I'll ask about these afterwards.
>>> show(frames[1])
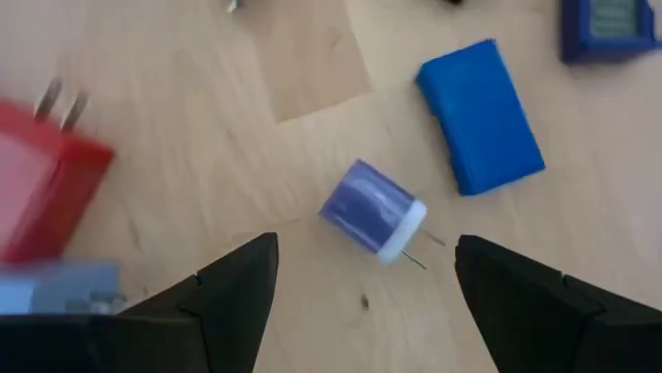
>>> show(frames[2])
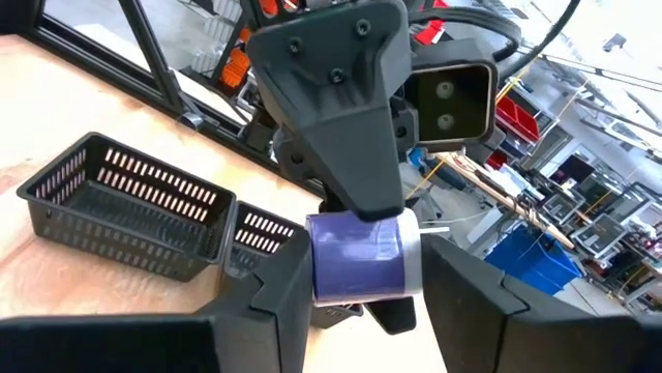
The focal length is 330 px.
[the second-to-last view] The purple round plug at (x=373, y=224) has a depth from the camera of 12.1cm.
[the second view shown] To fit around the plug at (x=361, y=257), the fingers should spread 2.7cm.
